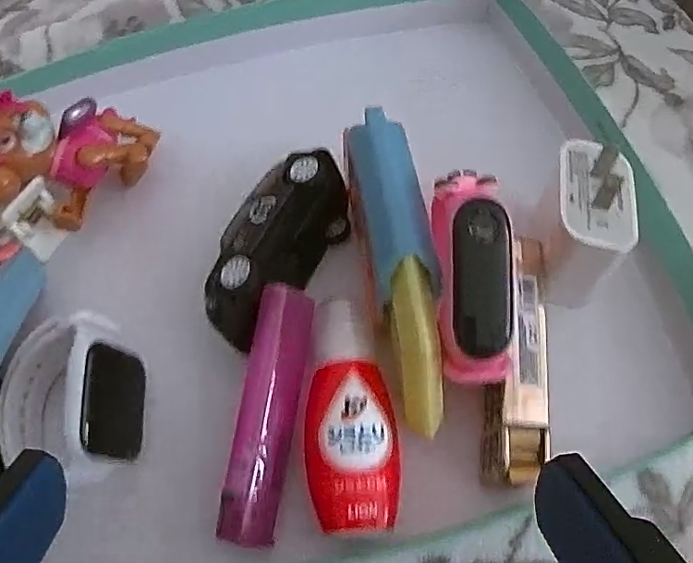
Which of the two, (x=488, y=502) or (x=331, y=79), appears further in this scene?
(x=331, y=79)

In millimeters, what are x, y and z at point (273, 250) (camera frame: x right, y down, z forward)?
(-23, -10, 179)

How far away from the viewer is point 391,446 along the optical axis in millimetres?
162

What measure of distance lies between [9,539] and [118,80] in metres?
0.23

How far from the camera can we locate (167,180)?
0.754 feet

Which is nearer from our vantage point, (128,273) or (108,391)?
(108,391)

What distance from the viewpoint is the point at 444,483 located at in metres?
0.17

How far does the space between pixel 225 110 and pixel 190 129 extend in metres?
0.02

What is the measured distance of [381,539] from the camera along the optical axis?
16.4cm

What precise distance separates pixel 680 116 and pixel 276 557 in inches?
10.72

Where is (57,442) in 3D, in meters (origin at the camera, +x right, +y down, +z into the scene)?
(-0.101, 0.057, 0.177)

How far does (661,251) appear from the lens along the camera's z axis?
0.19m

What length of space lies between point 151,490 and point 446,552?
9.8 cm

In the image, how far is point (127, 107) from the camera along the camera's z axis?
252mm

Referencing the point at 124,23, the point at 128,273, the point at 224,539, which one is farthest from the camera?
the point at 124,23

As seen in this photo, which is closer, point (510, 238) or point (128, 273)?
point (510, 238)

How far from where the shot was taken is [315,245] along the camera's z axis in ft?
0.65

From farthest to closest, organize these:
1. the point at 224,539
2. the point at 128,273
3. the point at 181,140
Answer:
the point at 181,140
the point at 128,273
the point at 224,539

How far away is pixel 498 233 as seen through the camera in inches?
6.07

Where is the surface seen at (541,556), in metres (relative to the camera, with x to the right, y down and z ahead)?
(0.064, 0.088, 0.161)

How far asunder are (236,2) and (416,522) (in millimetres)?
279

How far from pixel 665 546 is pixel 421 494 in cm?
10.5

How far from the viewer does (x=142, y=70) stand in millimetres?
252
